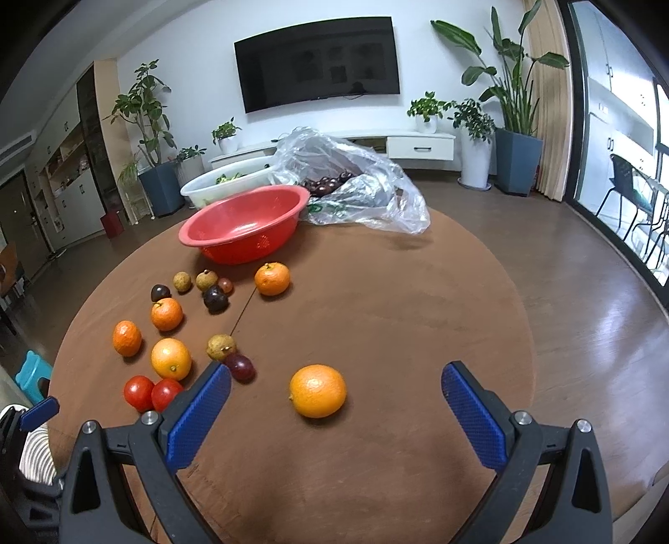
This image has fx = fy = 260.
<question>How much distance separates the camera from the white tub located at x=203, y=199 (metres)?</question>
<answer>0.401 metres.</answer>
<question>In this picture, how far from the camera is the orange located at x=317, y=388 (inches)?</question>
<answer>5.9 inches.</answer>
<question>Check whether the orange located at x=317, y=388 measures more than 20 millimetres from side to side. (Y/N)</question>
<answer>Y.</answer>
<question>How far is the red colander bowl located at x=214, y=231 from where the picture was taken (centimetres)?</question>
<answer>37.6 centimetres.</answer>
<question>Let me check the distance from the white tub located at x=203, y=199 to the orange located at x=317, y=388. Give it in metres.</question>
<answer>0.409 metres.</answer>
